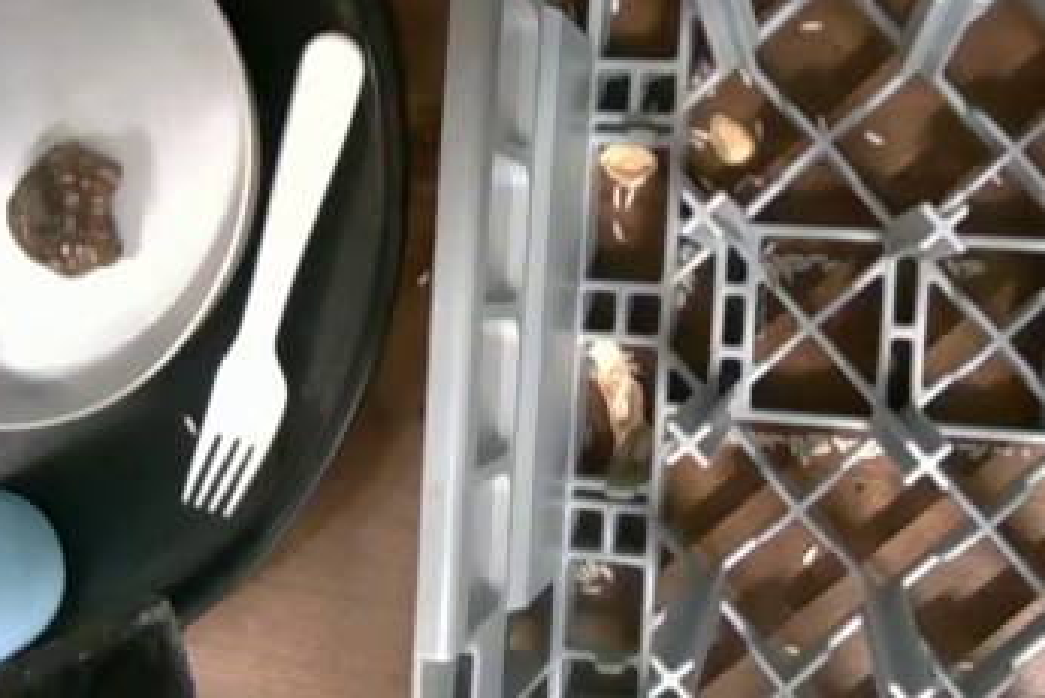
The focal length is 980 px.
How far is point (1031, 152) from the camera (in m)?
0.291
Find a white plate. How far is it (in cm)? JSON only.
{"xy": [4, 28], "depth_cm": 34.2}
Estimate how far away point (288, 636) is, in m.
0.336
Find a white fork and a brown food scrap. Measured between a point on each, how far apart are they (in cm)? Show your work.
White fork: at (252, 391), depth: about 32.4 cm
Brown food scrap: at (64, 194), depth: about 33.1 cm
Difference across the image: about 9.4 cm
Depth difference = 33.1 - 32.4 = 0.7 cm
Total distance = sqrt(difference across the image^2 + depth difference^2) = sqrt(9.4^2 + 0.7^2) = 9.4 cm
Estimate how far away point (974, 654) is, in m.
0.297
